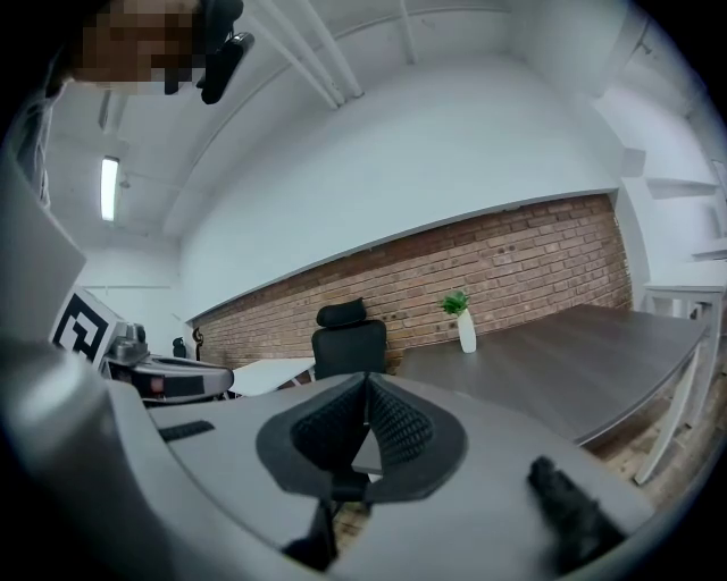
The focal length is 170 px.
How much distance separates the camera from the spot at pixel (290, 337)?
A. 290 mm
B. 132 mm
C. 1395 mm
D. 635 mm
C.
Please verify whether the lens is less than 400 mm from the spot at pixel (471, 350).
A. Yes
B. No
B.
Along the viewing direction, how far away is the spot at pixel (465, 245)?
A. 924 mm
B. 1514 mm
A.
The spot at pixel (274, 238) closer than 2000 mm to the lens?
A. No
B. Yes
B.
